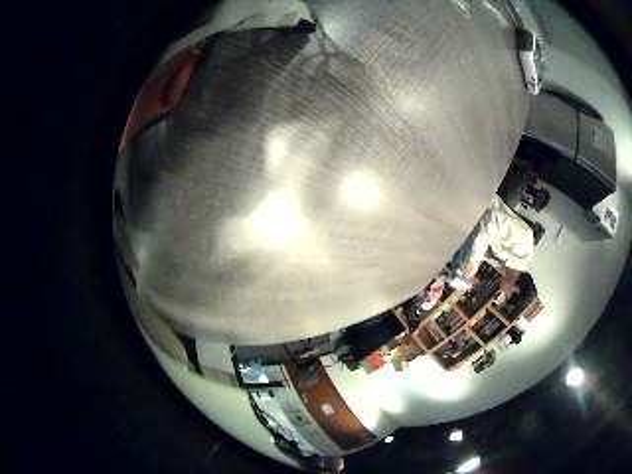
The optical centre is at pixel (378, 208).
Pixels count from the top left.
Please tell me the depth of point column 283, row 210 as seen from the camera. Measure in mm. Roughly is fine. Reply in plain English.
86 millimeters.
Quick one: depth of point column 249, row 188? Measure in mm. Roughly is fine. Reply in plain English.
Close to 68 millimeters.
Q: distance between point column 249, row 188 and point column 378, row 89? Measure in mm. Roughly is fine. Reply in plain English.
Close to 99 millimeters.
Guess how far point column 366, row 202 is from the lens. Measure in mm. Roughly is fine. Reply in plain English.
Depth: 121 millimeters.
